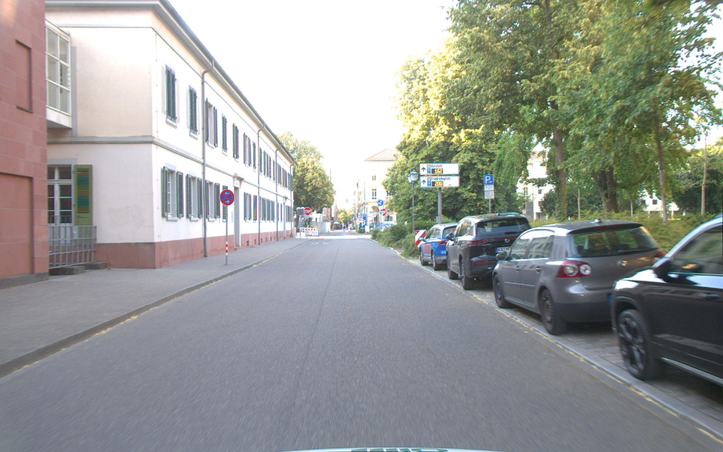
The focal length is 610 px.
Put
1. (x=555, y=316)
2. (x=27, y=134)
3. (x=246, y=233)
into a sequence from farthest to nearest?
(x=246, y=233) → (x=27, y=134) → (x=555, y=316)

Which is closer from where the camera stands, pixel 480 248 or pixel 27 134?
pixel 480 248

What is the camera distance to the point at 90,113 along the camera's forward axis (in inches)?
775

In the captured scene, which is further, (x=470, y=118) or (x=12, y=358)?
(x=470, y=118)

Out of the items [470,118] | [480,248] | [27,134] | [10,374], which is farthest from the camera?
[470,118]

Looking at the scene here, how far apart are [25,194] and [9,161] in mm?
1158

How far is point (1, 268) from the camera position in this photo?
13499 millimetres

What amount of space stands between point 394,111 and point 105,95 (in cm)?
4412

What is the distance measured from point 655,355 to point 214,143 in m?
25.6

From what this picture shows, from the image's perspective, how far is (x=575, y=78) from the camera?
15.4 meters

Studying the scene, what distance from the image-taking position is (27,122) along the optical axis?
14638 mm

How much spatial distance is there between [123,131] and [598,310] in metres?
16.6

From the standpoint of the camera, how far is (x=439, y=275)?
17815mm

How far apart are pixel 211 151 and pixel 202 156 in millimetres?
1899

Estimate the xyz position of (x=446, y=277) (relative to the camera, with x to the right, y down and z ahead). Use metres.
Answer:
(2.21, 1.49, 17.13)

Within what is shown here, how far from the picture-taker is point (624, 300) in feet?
20.4

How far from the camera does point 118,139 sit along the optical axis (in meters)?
19.7

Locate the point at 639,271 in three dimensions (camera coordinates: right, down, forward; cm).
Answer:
(277, 47, 620)

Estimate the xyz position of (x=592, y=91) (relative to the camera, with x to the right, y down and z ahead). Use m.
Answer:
(5.58, -3.09, 15.05)

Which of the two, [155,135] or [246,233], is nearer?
[155,135]

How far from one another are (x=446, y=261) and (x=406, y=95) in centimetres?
4348

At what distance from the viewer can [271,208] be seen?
51048 mm

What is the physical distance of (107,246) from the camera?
19.7 meters
